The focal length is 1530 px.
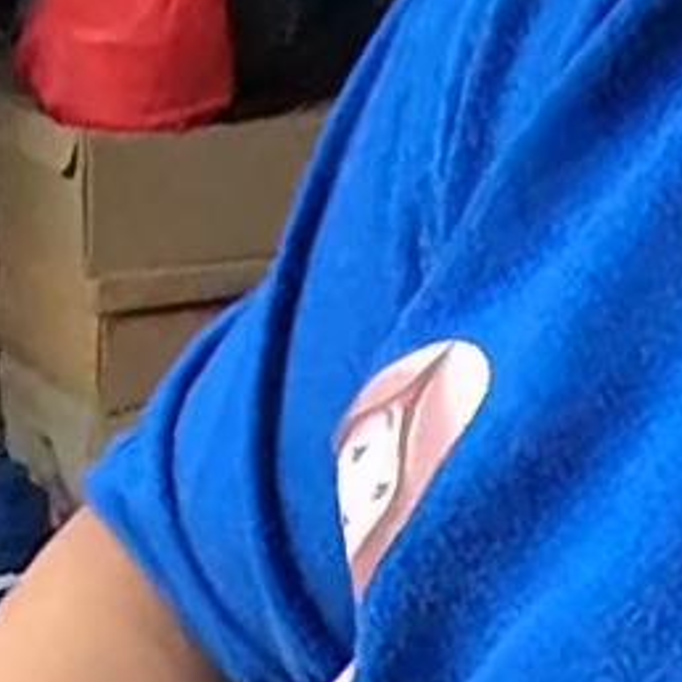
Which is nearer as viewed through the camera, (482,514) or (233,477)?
(482,514)

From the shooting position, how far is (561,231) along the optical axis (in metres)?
0.22

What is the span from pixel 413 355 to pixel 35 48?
0.96 m

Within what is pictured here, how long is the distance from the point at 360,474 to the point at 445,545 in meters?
0.03

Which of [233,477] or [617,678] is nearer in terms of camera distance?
[617,678]

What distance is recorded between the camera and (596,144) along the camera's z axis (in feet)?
0.71

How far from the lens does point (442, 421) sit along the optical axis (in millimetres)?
217

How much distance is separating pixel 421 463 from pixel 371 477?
1.1 centimetres

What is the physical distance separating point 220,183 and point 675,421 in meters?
1.56

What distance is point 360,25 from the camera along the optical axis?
1253mm

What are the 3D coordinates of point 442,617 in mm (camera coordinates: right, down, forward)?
(14, 37, 202)

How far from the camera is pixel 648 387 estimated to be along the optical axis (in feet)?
0.65

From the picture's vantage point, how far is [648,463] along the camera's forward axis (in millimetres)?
192

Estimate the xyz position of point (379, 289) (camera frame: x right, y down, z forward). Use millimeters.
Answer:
(6, -9, 264)

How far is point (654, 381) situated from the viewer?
7.73 inches

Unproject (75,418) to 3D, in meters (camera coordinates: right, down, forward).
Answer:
(-0.201, 0.059, 1.151)

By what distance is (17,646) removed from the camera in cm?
35.0

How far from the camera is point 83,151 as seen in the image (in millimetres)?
1075

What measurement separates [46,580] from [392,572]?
0.590 feet

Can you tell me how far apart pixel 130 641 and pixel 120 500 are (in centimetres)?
3.3
